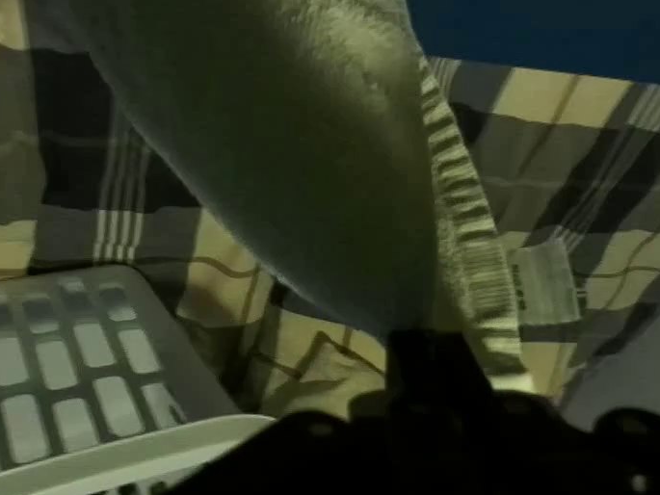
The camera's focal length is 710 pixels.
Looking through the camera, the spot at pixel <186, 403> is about 51.9 cm away.
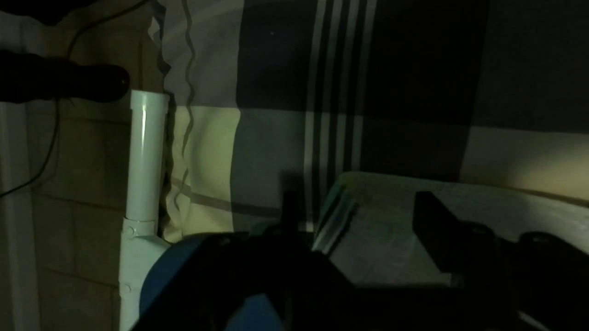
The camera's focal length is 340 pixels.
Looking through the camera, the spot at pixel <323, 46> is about 21.0 cm away.
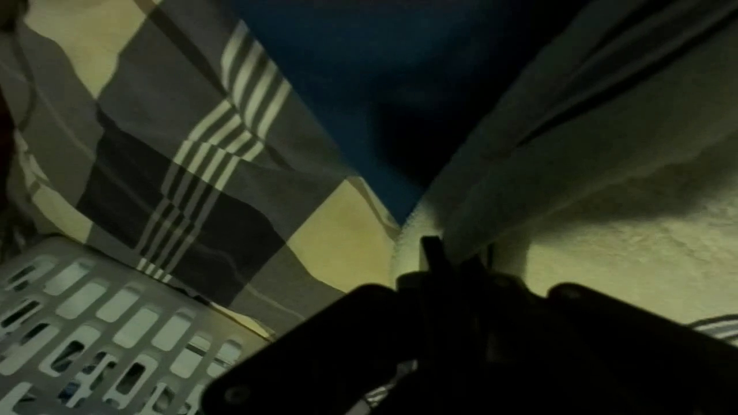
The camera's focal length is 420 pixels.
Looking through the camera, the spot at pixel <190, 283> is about 40.5 cm away.
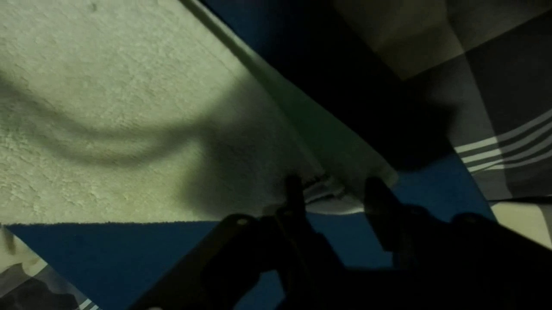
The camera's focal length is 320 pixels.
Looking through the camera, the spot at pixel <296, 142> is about 15.7 cm away.
